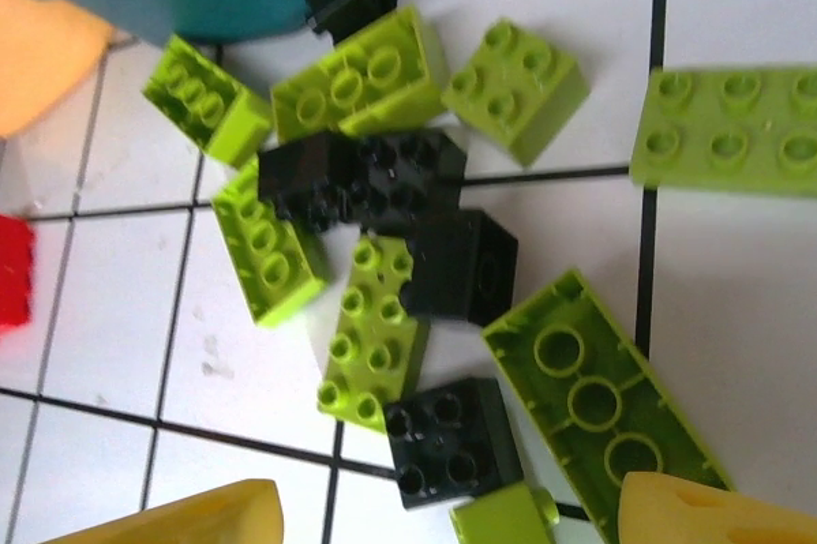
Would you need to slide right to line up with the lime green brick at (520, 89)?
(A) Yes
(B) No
A
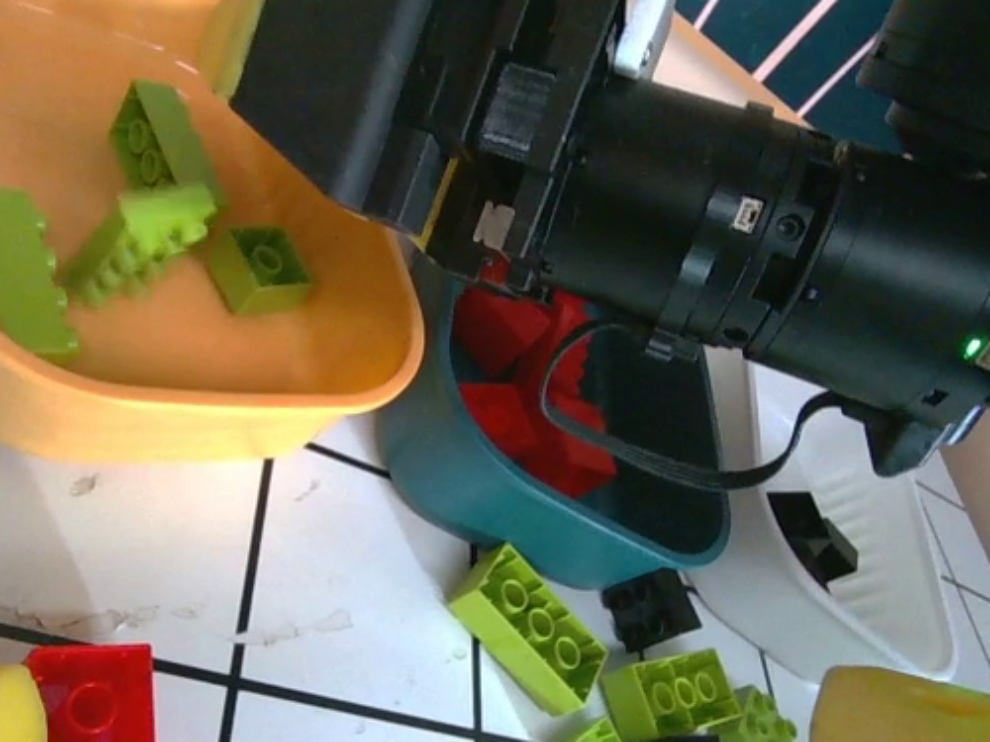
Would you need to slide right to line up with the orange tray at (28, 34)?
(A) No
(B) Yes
A
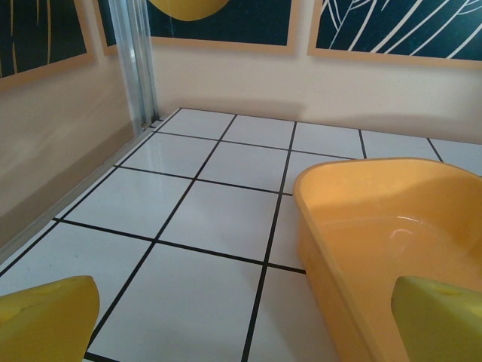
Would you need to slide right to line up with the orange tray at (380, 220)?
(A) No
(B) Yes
B
